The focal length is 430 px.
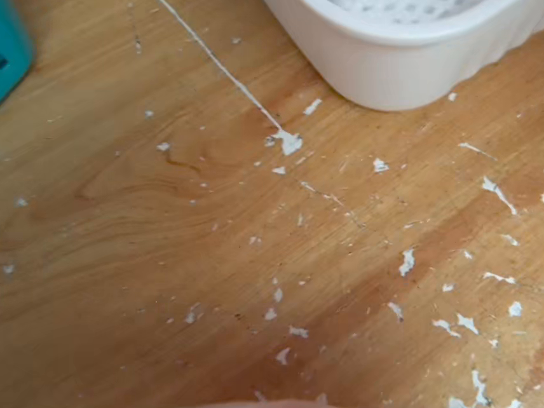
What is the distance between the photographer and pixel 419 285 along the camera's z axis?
0.172m

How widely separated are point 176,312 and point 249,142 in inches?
3.08

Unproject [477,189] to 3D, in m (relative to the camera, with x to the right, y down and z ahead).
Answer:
(0.094, -0.007, 0.182)

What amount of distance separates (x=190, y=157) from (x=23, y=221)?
0.246 ft

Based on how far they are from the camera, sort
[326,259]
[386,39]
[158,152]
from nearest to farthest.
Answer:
1. [386,39]
2. [326,259]
3. [158,152]

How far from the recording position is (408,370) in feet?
0.527

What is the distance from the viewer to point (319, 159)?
200 mm

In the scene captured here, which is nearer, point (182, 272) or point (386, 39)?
point (386, 39)

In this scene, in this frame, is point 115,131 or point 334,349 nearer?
point 334,349

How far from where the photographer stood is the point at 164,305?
0.620 ft

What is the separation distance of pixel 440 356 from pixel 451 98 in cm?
11.6

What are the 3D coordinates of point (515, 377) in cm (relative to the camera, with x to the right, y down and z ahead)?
(9.8, 6.6, 15.1)

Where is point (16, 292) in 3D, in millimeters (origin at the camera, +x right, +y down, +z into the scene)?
(-102, 36, 203)

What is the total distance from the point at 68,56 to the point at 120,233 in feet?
0.306

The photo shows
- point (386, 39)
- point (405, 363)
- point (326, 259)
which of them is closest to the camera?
point (386, 39)

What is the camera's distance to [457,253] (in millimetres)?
173

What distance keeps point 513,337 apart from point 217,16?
20.4 centimetres

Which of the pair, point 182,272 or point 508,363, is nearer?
point 508,363

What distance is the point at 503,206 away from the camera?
17.7 cm

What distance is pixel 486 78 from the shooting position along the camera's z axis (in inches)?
7.89

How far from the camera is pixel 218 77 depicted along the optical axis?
0.225 m

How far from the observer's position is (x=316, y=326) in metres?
0.174

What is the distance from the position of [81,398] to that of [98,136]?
10.8 centimetres
